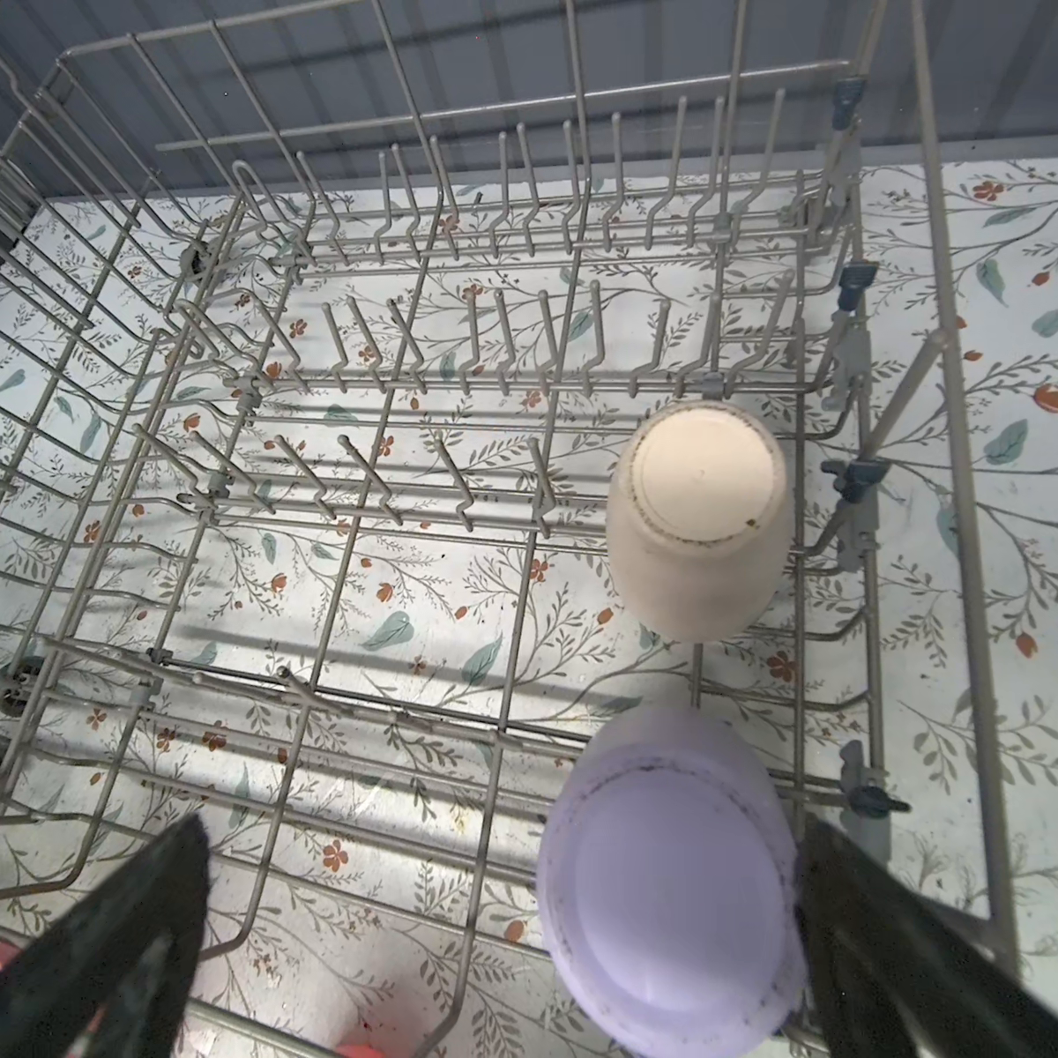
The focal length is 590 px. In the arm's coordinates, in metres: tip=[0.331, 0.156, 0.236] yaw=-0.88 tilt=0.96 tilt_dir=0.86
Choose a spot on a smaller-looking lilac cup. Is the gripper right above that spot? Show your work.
Smaller-looking lilac cup: pixel (665, 850)
Spot straight below the gripper: (552, 848)
Gap right in the picture ≈ 0.027 m
Gap up in the picture ≈ 0.000 m
Picture right, in the arm's axes = (cos(yaw), sin(yaw)) = (cos(-0.88), sin(-0.88)) = (0.637, -0.771)
Picture up, in the arm's axes = (-sin(yaw), cos(yaw)) = (0.771, 0.637)
Move = gap right × picture right + gap up × picture up = 0.027 × (0.637, -0.771) + 0.000 × (0.771, 0.637) = (0.017, -0.021) m
Goal = tip + move = (0.331, 0.156) + (0.017, -0.021) = (0.348, 0.135) m
Length of the move = √(0.017² + (-0.021)²) = 0.027 m
Lined up (within 0.02 m)? 0.027 ≥ 0.02, so no
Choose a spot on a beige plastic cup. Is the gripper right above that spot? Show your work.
Beige plastic cup: pixel (700, 494)
Spot straight below the gripper: (552, 848)
Gap right in the picture ≈ 0.049 m
Gap up in the picture ≈ 0.094 m
Picture right, in the arm's axes = (cos(yaw), sin(yaw)) = (cos(-0.88), sin(-0.88)) = (0.637, -0.771)
Picture up, in the arm's axes = (-sin(yaw), cos(yaw)) = (0.771, 0.637)
Move = gap right × picture right + gap up × picture up = 0.049 × (0.637, -0.771) + 0.094 × (0.771, 0.637) = (0.104, 0.022) m
Goal = tip + move = (0.331, 0.156) + (0.104, 0.022) = (0.435, 0.178) m
Length of the move = √(0.104² + 0.022²) = 0.106 m
Lined up (within 0.02 m)? 0.106 ≥ 0.02, so no
